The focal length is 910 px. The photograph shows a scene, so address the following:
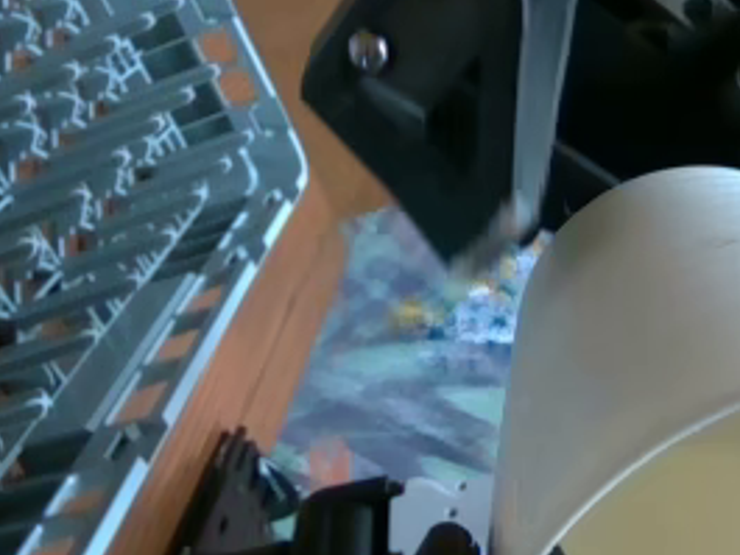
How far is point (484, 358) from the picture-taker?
3.724ft

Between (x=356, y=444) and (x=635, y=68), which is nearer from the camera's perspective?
(x=635, y=68)

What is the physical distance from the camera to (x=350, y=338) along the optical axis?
1147mm

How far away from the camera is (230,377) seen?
2.380 ft

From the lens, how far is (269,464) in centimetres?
70.8

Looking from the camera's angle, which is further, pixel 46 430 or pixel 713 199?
pixel 46 430

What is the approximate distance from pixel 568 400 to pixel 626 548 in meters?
0.052

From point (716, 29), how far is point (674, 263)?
0.354ft

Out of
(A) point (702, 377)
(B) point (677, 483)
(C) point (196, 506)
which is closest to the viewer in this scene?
(A) point (702, 377)

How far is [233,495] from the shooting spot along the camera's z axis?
0.645m

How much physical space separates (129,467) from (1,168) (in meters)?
0.200

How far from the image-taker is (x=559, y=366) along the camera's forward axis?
3.88 inches

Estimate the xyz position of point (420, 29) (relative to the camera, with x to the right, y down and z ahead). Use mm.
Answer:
(9, -45, 162)

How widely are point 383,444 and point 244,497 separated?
0.568 metres

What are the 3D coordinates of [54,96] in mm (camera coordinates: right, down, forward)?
(-192, -113, 588)

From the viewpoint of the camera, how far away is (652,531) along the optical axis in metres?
0.132

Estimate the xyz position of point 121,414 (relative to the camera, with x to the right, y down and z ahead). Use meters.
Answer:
(-0.129, 0.072, 0.502)

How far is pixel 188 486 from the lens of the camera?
63.6cm

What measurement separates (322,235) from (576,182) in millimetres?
795

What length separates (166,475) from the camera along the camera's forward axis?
616 mm

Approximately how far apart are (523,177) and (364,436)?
43.51 inches

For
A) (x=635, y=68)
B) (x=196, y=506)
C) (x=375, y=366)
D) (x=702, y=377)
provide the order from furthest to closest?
(x=375, y=366) → (x=196, y=506) → (x=635, y=68) → (x=702, y=377)

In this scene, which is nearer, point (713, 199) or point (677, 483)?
point (713, 199)
